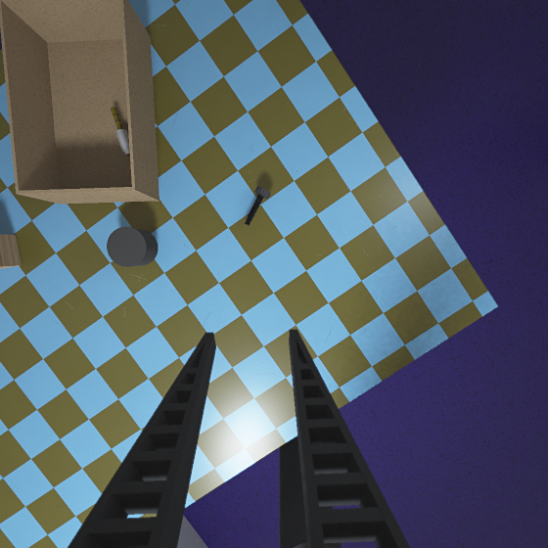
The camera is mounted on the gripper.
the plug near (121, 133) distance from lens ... 13 in
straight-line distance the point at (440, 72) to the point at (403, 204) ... 48 in
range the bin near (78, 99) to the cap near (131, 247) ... 8 in
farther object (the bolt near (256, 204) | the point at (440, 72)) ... The point at (440, 72)
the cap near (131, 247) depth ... 13 in
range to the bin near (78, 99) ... 13 in
